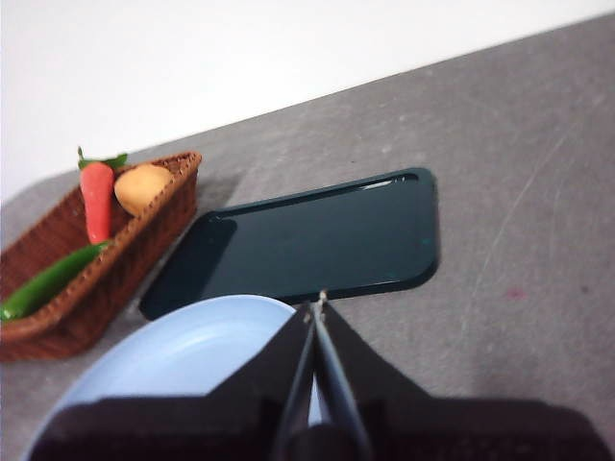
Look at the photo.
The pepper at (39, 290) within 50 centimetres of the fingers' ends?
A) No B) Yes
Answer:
B
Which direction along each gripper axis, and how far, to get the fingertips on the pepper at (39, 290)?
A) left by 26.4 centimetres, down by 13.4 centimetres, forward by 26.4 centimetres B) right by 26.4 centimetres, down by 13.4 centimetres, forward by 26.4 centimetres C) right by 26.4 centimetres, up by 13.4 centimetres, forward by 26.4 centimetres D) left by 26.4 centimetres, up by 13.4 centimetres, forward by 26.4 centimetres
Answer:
A
